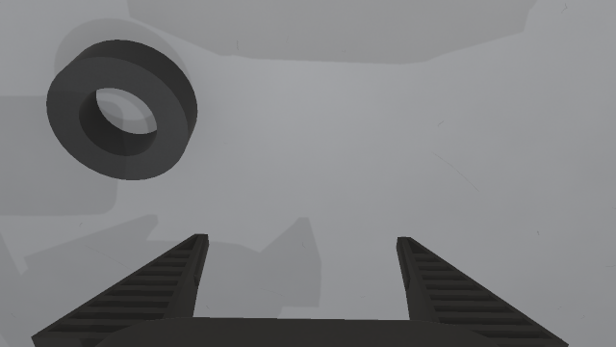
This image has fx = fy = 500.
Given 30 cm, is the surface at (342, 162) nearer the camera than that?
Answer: Yes.
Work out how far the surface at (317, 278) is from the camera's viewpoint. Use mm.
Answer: Approx. 281 mm.
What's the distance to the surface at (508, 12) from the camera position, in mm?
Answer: Approx. 194 mm.
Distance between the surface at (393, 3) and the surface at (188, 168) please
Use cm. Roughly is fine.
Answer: Approx. 12 cm.
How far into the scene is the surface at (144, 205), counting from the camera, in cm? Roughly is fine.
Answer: Approx. 25 cm.
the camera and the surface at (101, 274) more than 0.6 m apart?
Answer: No.
